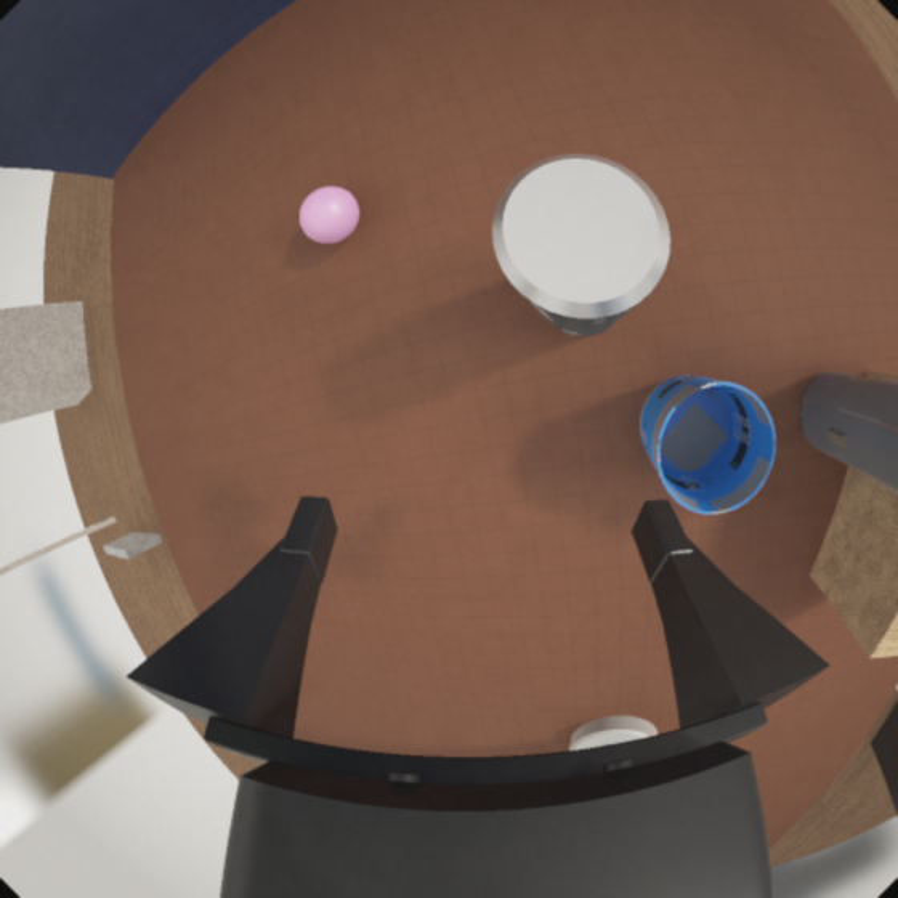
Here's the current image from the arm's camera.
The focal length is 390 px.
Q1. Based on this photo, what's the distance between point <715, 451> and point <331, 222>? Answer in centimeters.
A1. about 28.9 cm

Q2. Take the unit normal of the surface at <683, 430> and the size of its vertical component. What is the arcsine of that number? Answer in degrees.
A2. about 90°

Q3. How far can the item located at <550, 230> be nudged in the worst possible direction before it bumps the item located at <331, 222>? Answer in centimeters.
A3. about 13.2 cm

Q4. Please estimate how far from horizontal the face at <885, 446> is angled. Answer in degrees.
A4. about 90°

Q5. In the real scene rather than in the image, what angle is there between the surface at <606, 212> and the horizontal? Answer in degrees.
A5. about 0°

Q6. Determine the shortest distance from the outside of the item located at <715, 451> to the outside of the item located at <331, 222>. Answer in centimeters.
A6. about 22.4 cm

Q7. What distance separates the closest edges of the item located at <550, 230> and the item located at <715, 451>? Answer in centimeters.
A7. about 4.5 cm

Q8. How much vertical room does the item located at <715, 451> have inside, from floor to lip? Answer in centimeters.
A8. about 6.3 cm

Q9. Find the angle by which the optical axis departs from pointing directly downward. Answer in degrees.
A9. about 24°

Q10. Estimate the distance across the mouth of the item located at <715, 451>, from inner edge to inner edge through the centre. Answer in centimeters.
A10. about 6.1 cm

